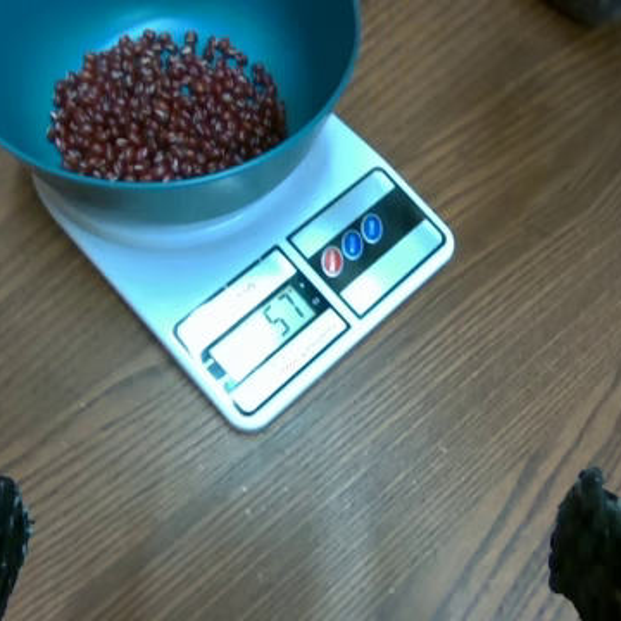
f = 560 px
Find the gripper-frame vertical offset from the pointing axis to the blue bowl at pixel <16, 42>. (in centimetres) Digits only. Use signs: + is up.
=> 7.1
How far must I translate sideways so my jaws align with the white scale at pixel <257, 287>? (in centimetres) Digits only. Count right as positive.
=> -2.1
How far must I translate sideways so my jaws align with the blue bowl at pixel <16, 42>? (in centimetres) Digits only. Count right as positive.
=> -13.1
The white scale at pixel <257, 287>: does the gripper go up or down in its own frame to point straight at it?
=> down
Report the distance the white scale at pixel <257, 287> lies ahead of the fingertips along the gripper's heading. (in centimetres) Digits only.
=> 18.1
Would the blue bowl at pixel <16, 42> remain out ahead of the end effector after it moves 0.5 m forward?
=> no
